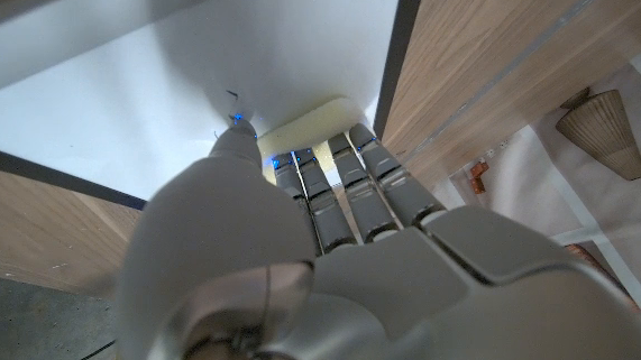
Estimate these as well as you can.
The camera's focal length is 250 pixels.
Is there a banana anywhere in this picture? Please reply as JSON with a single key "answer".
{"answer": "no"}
Given the sponge seen at [311, 120] and point [191, 261], return the one closer to the camera.
point [191, 261]
For this image, is the camera closer to point [80, 145] or not, when compared with point [351, 259]? Return a boolean.
False
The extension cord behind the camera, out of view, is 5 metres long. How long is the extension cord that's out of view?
5 metres
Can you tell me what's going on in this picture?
A grey robotic hand is holding a pale yellow sponge-like block against a white, dark-edged surface, with wood-grain panels around it.
how far apart point [314, 73] and point [191, 261]
(Unit: centimetres) No need to be exact. Digits only.
11
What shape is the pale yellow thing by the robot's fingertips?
It is an elongated block with rounded corners.
If you measured straight from point [234, 10] to the sponge seen at [311, 120] with a ruler, what would you get, in centimetres? No need to be exact. Digits only.
6
